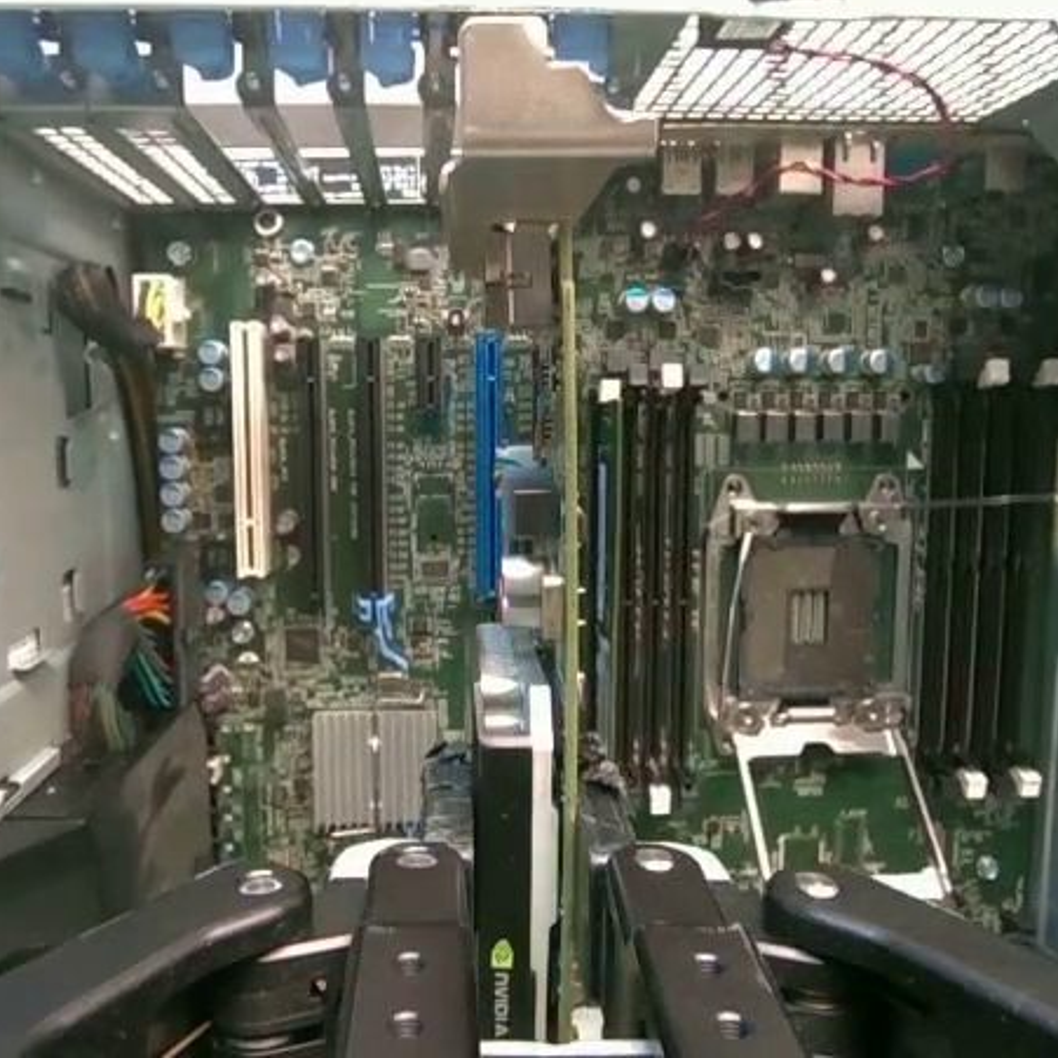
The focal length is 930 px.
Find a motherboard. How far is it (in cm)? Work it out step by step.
Pixel: (817, 399)
Endpoints: (161, 497), (1039, 542)
Apparent size = sqrt((1039 - 161)^2 + (542 - 497)^2) = 879 px
Actual size: about 31.5 cm
Distance from the camera = focal length * actual size / apparent size = 930 * 31.5 / 879 = 33.3 cm
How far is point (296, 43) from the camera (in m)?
0.19
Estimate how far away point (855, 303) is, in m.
0.33
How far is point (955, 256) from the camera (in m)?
0.33
